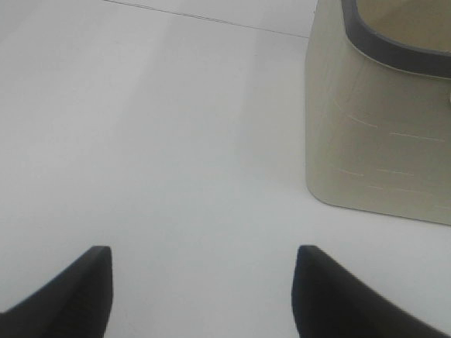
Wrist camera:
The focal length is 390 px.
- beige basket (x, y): <373, 132>
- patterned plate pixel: no patterned plate in view
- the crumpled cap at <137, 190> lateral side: not in the image
